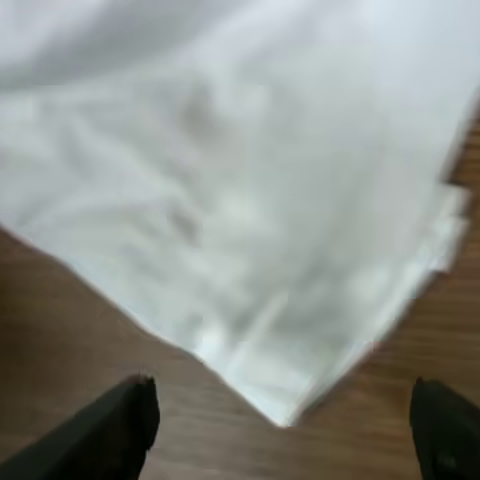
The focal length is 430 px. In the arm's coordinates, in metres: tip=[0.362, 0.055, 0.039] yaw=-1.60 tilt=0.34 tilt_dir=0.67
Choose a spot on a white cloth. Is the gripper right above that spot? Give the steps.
White cloth: pixel (203, 142)
Going straight down, the gripper lands at: (319, 318)
Offset right in the image ≈ -0.040 m
Offset up in the image ≈ 0.058 m
Image right, in the arm's axes = (cos(yaw), sin(yaw)) = (cos(-1.60), sin(-1.60)) = (-0.029, -1.000)
Image up, in the arm's axes = (-sin(yaw), cos(yaw)) = (1.000, -0.029)
Move = offset right × image right + offset up × image up = -0.040 × (-0.029, -1.000) + 0.058 × (1.000, -0.029) = (0.059, 0.038) m
Target = tip + move = (0.362, 0.055) + (0.059, 0.038) = (0.421, 0.093) m
Length of the move = √(0.059² + 0.038²) = 0.070 m
Lined up (within 0.02 m)? 0.070 ≥ 0.02, so no
